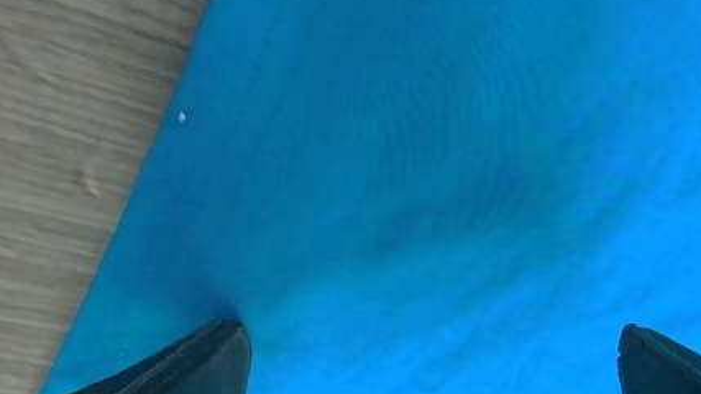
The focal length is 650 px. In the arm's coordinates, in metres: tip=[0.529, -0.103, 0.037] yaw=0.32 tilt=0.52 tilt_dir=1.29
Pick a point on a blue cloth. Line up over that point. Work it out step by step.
Blue cloth: pixel (516, 107)
Where the gripper would land: (410, 296)
Offset right in the image: about 0.026 m
Offset up in the image: about 0.047 m
Image right, in the arm's axes = (cos(yaw), sin(yaw)) = (cos(0.32), sin(0.32)) = (0.949, 0.315)
Image up, in the arm's axes = (-sin(yaw), cos(yaw)) = (-0.315, 0.949)
Move = offset right * image right + offset up * image up = 0.026 * (0.949, 0.315) + 0.047 * (-0.315, 0.949) = (0.010, 0.053) m
Target = tip + move = (0.529, -0.103) + (0.010, 0.053) = (0.539, -0.050) m
Length of the move = sqrt(0.010^2 + 0.053^2) = 0.054 m
Lined up before the move (within 0.02 m)? 0.054 >= 0.02, so no
